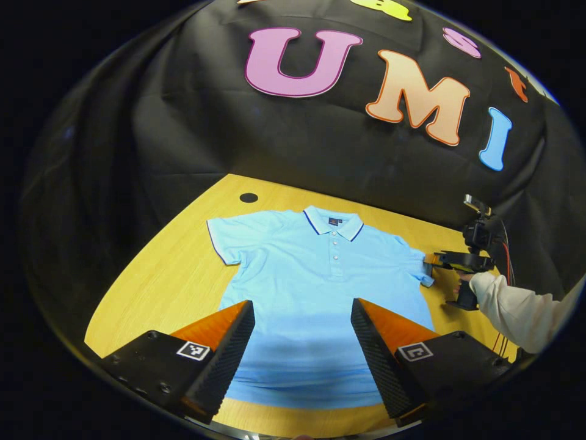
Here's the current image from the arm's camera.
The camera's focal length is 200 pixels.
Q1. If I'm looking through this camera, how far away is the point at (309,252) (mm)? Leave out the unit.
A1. 406

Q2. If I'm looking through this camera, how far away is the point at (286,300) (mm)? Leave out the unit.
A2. 303

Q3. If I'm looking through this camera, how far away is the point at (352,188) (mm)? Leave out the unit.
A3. 598

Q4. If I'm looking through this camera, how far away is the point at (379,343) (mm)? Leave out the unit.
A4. 78

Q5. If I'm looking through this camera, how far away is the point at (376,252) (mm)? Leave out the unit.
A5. 424

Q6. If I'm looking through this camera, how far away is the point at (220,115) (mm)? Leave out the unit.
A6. 509

